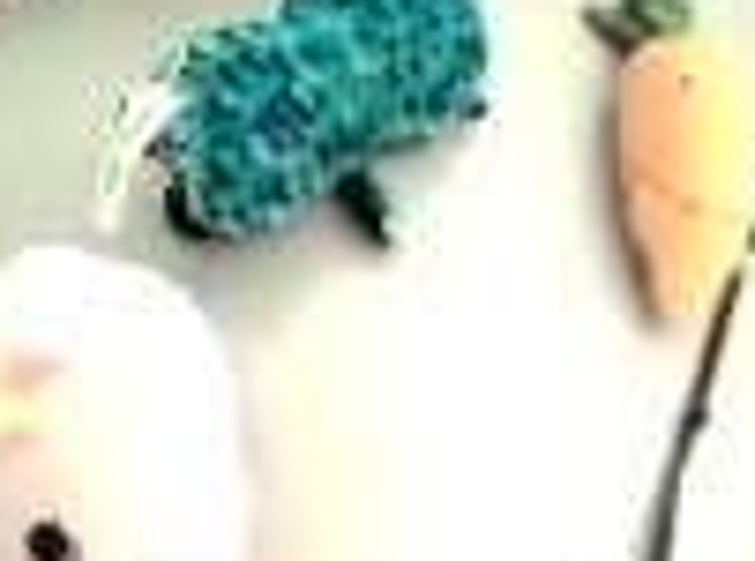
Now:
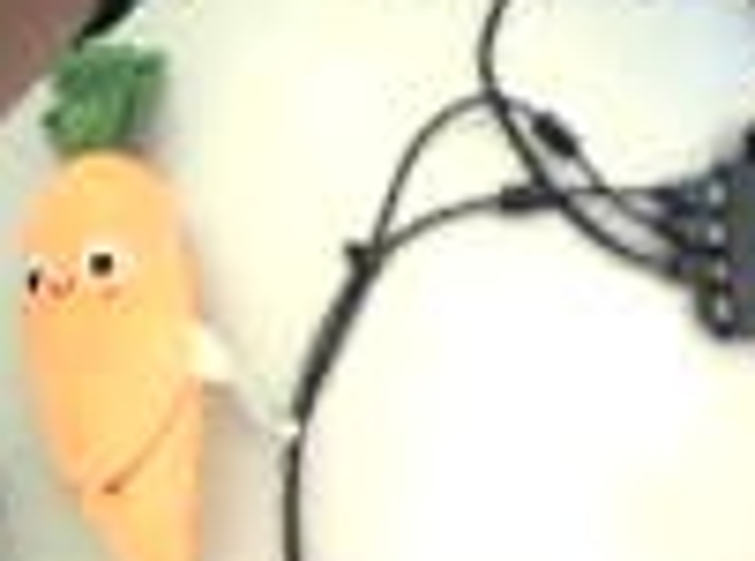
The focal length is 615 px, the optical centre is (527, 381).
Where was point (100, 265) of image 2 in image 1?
[671, 70]
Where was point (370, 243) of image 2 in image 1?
out of view
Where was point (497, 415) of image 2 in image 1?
out of view
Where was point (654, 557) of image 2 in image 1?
out of view
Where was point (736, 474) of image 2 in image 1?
out of view
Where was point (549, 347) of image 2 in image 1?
out of view
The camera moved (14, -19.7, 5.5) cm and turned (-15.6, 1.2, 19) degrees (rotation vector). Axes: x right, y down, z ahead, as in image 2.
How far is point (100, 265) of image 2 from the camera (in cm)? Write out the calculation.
Match in image 1: (671, 70)
Lens distortion: too large to triangulate
Depth by eye ≈ 16.6 cm
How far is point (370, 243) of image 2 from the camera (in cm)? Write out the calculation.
Match in image 1: out of view, so can't triangulate
Depth by eye ≈ 23.2 cm
